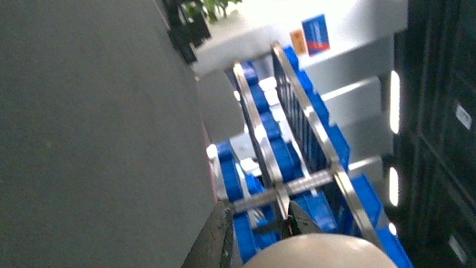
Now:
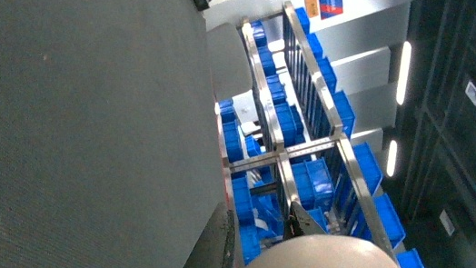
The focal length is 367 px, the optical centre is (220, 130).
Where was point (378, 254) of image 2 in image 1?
on the gripper
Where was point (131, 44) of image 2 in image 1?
[123, 113]
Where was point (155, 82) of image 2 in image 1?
[148, 143]
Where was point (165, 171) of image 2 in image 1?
[160, 227]
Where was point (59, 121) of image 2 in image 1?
[61, 198]
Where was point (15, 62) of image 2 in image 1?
[24, 154]
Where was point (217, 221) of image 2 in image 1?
on the gripper
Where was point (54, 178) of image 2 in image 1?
[58, 251]
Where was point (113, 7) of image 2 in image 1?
[105, 83]
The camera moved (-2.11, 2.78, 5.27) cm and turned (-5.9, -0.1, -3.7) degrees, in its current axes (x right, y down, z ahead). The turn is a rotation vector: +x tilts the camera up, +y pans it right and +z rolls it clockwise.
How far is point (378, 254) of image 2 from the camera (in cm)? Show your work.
Same point in image 1: it moves with the camera, so can't triangulate
Estimated depth ≈ 8.2 cm
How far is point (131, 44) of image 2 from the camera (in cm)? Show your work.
Same point in image 1: (123, 113)
Lens distortion: small
Corrected for the turn = (123, 113) rotated by (5.9, 0.1, 3.7) degrees = (125, 69)
Parallax in y = 69 − 44 = 25 px
Pixels from centre = 69 − 130 = -61 px
Depth = (focal length × move down − pixels from centre × move ahead) / parallax = (367 × 2.78 − (-61) × 5.27) / 25 = (1020.26 − (-321.47)) / 25 = 1341.73 / 25 = 53.7 cm
